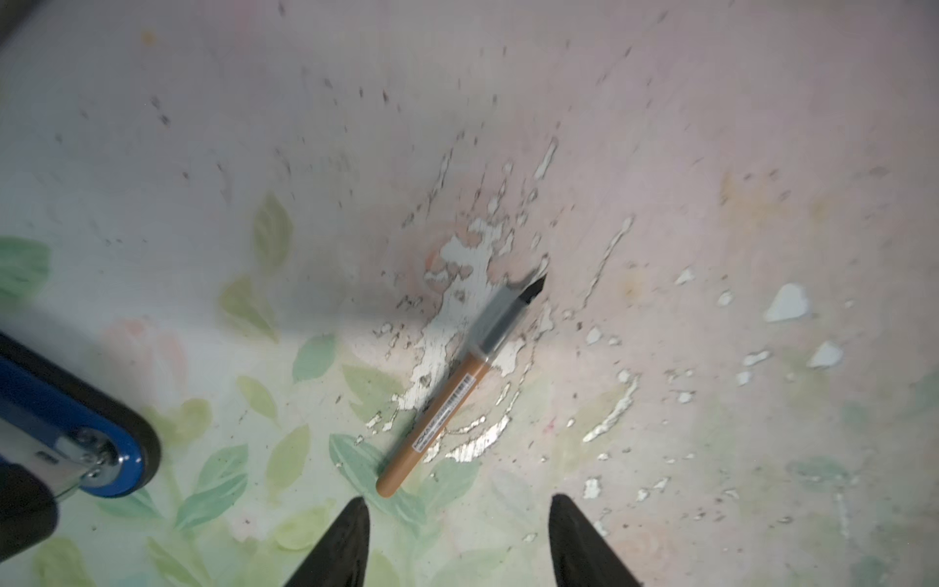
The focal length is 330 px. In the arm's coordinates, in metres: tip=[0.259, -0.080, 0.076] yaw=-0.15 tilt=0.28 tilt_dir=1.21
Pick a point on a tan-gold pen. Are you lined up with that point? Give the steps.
Tan-gold pen: at (441, 401)
Going straight down, the gripper lands at: (445, 413)
Offset right in the picture ≈ -0.002 m
Offset up in the picture ≈ 0.006 m
Picture right, in the arm's axes = (cos(yaw), sin(yaw)) = (cos(-0.15), sin(-0.15)) = (0.989, -0.149)
Picture up, in the arm's axes = (-sin(yaw), cos(yaw)) = (0.149, 0.989)
Move = offset right × picture right + offset up × picture up = -0.002 × (0.989, -0.149) + 0.006 × (0.149, 0.989) = (-0.001, 0.006) m
Target = tip + move = (0.259, -0.080) + (-0.001, 0.006) = (0.258, -0.074) m
Length of the move = √((-0.001)² + 0.006²) = 0.006 m
Lined up (within 0.02 m)? 0.006 < 0.02, so yes
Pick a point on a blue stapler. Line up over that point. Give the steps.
Blue stapler: at (76, 432)
Going straight down, the gripper lands at: (445, 413)
Offset right in the picture ≈ -0.167 m
Offset up in the picture ≈ -0.006 m
Picture right, in the arm's axes = (cos(yaw), sin(yaw)) = (cos(-0.15), sin(-0.15)) = (0.989, -0.149)
Picture up, in the arm's axes = (-sin(yaw), cos(yaw)) = (0.149, 0.989)
Move = offset right × picture right + offset up × picture up = -0.167 × (0.989, -0.149) + (-0.006) × (0.149, 0.989) = (-0.166, 0.019) m
Target = tip + move = (0.259, -0.080) + (-0.166, 0.019) = (0.093, -0.061) m
Length of the move = √((-0.166)² + 0.019²) = 0.167 m
Lined up already (within 0.02 m)? 0.167 ≥ 0.02, so no
